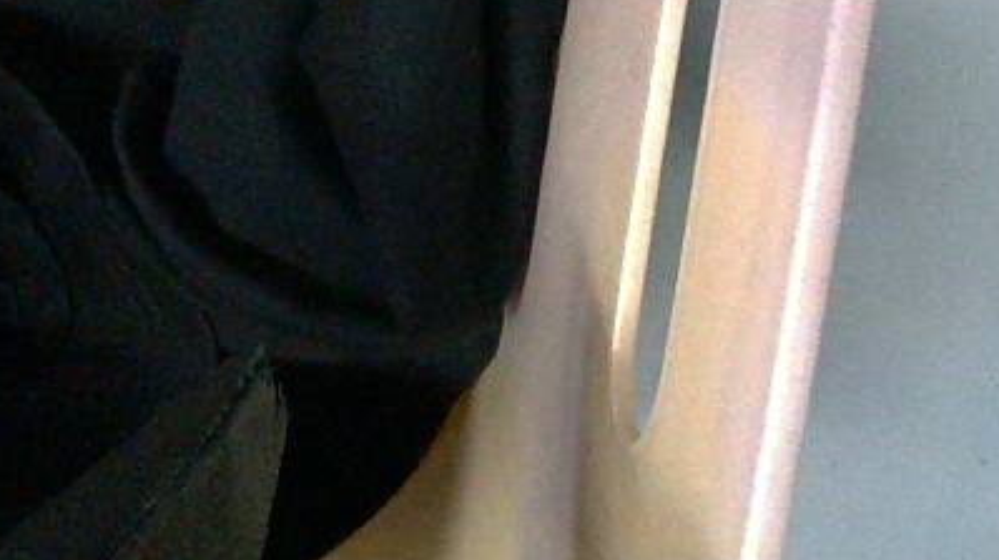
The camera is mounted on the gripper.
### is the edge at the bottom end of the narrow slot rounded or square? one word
rounded

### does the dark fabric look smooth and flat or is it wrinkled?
it's wrinkled, with soft folds running through it.

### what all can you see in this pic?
there's some black fabric, a pale shiny piece with a long slot in it, and a plain grey surface.

### Tell me how much farther the gripper must advance to line up with the spot at (156, 23).
14.7 cm

